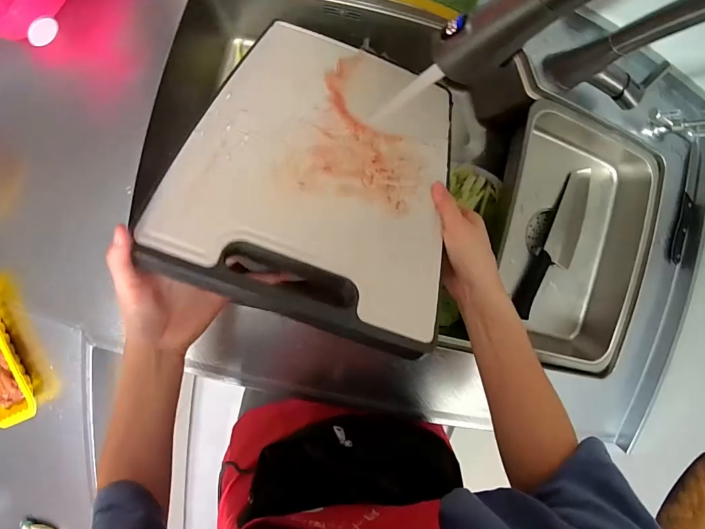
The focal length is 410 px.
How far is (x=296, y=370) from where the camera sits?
1.851 feet

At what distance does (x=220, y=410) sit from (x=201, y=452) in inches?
7.75

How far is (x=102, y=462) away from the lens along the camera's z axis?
12.00 inches

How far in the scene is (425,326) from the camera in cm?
34.1

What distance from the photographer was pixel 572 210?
59.9cm

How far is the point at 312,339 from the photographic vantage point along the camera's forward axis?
0.57 metres

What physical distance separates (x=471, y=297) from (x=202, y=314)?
243mm

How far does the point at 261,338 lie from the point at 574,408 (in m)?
0.55

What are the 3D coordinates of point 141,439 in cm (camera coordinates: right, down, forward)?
(-19.0, 15.5, 31.3)

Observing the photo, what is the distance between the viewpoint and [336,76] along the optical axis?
460mm

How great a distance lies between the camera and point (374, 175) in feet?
1.31

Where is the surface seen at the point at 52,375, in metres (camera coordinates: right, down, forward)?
(-0.446, 0.156, 0.479)

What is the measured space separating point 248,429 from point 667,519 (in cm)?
59.7

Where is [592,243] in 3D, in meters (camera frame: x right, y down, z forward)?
(0.404, -0.043, 0.610)

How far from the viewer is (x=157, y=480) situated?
0.33m

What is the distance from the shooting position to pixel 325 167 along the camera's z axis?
0.38 meters

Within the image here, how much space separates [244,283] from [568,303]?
0.54 meters
